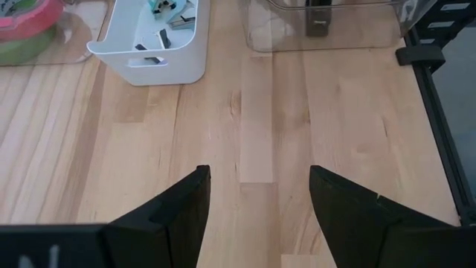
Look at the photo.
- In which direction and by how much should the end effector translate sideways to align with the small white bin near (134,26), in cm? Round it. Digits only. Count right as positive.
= -18
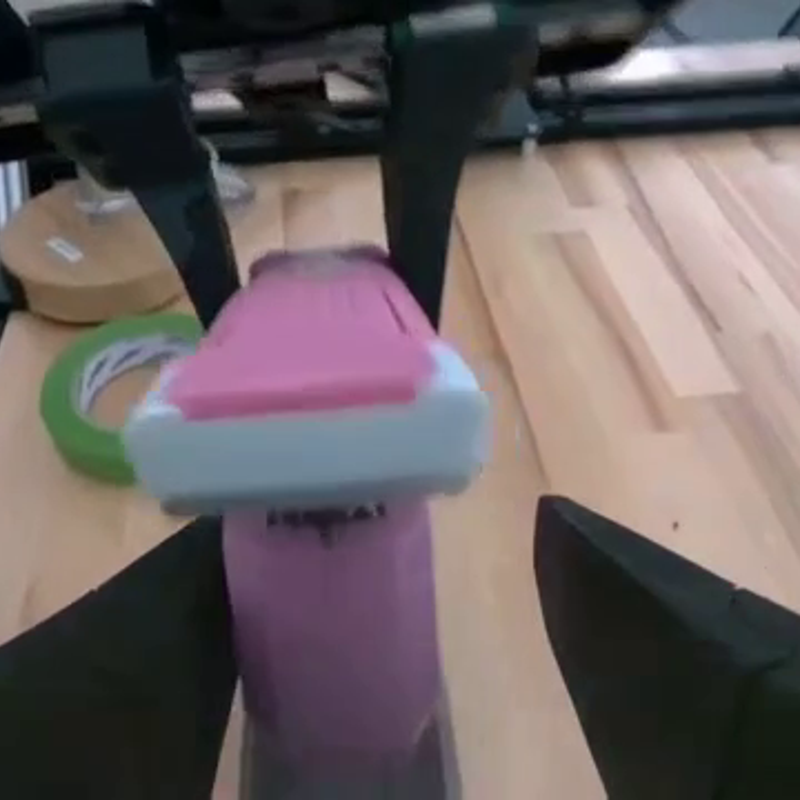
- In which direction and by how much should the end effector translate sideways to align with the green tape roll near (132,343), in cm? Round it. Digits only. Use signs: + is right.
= -14
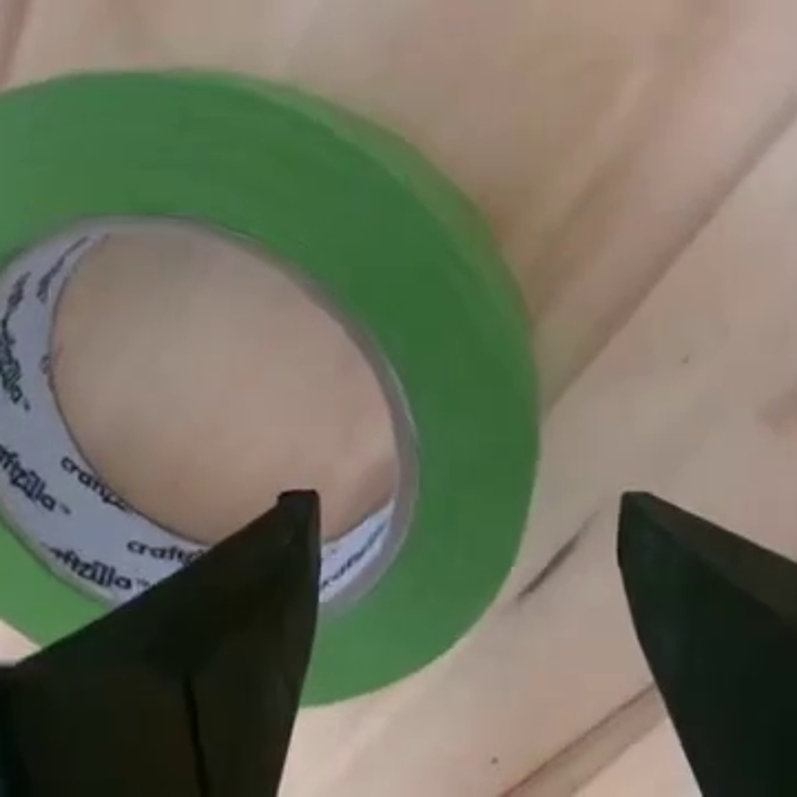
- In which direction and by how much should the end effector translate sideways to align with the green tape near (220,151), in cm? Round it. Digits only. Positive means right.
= -4
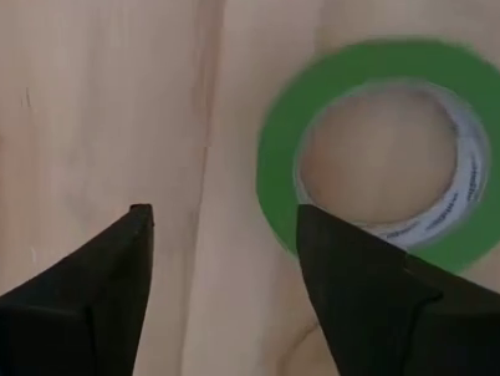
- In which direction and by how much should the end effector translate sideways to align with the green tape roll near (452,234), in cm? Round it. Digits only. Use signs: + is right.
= 12
